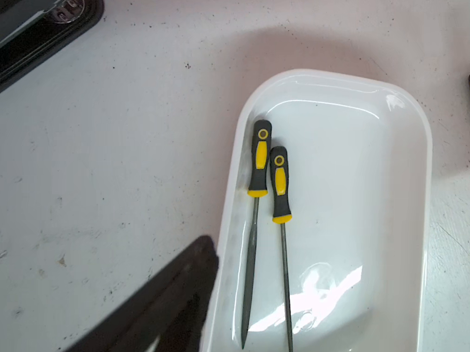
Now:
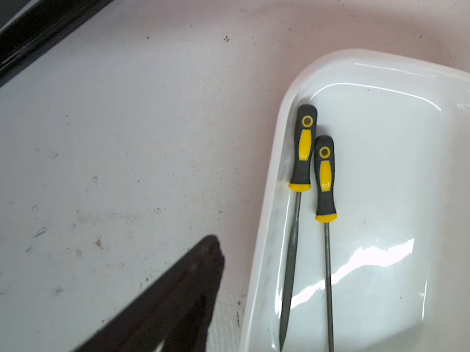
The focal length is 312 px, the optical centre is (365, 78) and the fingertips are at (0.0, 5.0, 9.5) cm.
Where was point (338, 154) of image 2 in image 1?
[291, 161]
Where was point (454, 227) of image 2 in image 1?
[395, 219]
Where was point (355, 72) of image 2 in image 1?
[304, 90]
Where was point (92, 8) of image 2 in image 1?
[60, 42]
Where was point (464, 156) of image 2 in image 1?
[400, 157]
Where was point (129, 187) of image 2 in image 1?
[94, 205]
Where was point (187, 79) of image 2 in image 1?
[151, 103]
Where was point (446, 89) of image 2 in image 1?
[383, 101]
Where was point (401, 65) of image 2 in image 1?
[344, 82]
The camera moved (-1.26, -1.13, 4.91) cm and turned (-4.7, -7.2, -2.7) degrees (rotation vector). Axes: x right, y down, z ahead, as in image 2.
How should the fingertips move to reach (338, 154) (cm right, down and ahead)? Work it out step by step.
Same point in image 1: (291, 161)
Lens distortion: small
With the camera's turn undone = (291, 161) rotated by (4.7, 7.2, 2.7) degrees = (329, 130)
Disparity in y = 130 - 154 = -24 px
Pixels from centre = 130 - 78 = 52 px
Depth = (focal length * move down - pixels from centre * move ahead) / disparity = (312 * (-1.13) - 52 * 4.91) / (-24) = (-352.56 - 255.32) / (-24) = -607.88 / (-24) = 25.3 cm
Right of the camera ~ -2.2 cm
Down from the camera ~ 5.8 cm
From the fingertips = (right, down, depth) - fingertips = (-2.2, 5.8, 25.3) - (0.0, 5.0, 9.5) = (-2.2, 0.8, 15.8) cm
If I closed now, would that point be between the fingertips? no
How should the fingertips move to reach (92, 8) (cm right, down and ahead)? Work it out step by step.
Same point in image 1: (60, 42)
Lens distortion: small
With the camera's turn undone = (60, 42) rotated by (4.7, 7.2, 2.7) degrees = (128, 9)
Disparity in x = 128 - 92 = 36 px
Pixels from centre = 128 - 365 = -237 px
Depth = (focal length * move right - pixels from centre * move ahead) / disparity = (312 * (-1.26) - (-237) * 4.91) / 36 = (-393.12 - (-1163.67)) / 36 = 770.55 / 36 = 21.4 cm
Right of the camera ~ -18.8 cm
Down from the camera ~ -4.5 cm
From the fingertips = (right, down, depth) - fingertips = (-18.8, -4.5, 21.4) - (0.0, 5.0, 9.5) = (-18.8, -9.5, 11.9) cm
If I closed now, would that point be between the fingertips? no
